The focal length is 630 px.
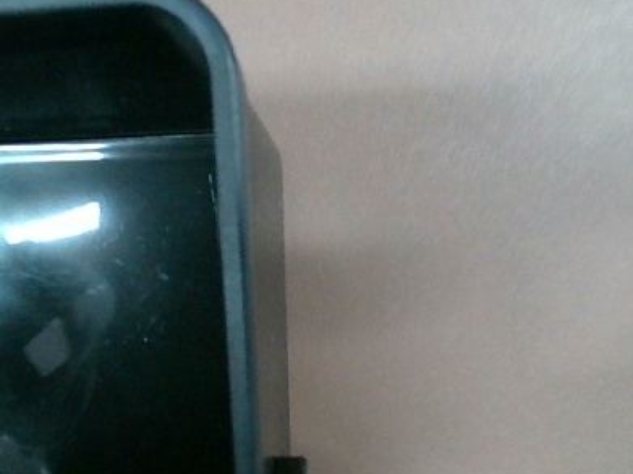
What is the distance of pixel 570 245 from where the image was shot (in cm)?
20.1

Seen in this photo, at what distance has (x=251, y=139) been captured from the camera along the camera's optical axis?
0.099 meters

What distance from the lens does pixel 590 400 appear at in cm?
20.4

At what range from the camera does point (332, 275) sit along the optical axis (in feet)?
0.696

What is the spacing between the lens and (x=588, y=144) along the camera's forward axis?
198 millimetres

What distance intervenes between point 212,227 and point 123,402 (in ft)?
0.206

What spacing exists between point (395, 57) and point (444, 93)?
0.019 metres

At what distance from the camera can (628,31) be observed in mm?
194

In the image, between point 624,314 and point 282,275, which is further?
point 624,314

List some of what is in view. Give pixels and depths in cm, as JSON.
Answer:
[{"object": "box wall", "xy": [242, 279], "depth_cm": 9.4}]

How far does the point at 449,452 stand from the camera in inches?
8.35

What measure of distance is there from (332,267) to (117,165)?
0.076m

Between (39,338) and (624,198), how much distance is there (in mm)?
189

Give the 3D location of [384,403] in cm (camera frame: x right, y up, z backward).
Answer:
(2.3, -5.8, -21.4)

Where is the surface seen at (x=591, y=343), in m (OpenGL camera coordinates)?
(0.090, -0.035, -0.203)

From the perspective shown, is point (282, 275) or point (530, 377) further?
point (530, 377)

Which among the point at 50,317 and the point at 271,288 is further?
the point at 50,317

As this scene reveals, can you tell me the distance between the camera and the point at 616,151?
0.197 meters
